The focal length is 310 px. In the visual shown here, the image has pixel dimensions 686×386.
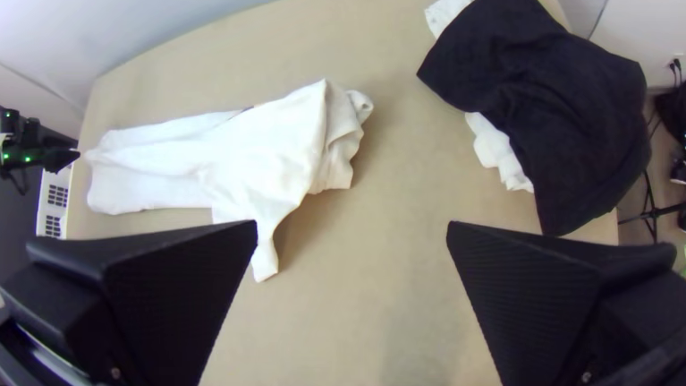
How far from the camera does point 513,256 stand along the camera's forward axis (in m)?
0.07

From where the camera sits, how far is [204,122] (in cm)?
46.2

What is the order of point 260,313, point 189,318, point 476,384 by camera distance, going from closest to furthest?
point 189,318 < point 476,384 < point 260,313

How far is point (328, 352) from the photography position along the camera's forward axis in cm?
35.4

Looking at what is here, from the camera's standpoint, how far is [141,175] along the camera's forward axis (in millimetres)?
498

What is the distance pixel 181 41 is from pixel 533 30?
2.206 ft

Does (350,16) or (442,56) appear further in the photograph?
(350,16)

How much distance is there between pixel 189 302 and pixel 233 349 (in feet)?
1.34

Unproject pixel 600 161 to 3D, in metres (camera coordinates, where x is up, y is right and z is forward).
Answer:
(0.020, 0.241, 0.213)

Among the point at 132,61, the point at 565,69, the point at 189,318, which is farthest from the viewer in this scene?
the point at 132,61

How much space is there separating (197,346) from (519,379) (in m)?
0.09

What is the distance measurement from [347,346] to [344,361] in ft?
0.07

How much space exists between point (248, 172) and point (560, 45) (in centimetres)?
39.0

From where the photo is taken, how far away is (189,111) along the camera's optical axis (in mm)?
499

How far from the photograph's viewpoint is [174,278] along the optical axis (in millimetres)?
63

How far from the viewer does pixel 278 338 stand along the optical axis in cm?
37.8

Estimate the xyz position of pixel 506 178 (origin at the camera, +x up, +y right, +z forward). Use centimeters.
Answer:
(1.1, 17.1, 29.1)

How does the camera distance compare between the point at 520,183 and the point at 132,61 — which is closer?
the point at 520,183

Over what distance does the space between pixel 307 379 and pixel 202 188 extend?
0.32 m

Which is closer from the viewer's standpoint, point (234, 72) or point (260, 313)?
point (260, 313)

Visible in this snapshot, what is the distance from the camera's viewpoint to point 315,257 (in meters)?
0.38

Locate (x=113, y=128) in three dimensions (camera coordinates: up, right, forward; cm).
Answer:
(13.6, -57.4, 59.4)

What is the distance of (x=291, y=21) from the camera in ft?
1.50
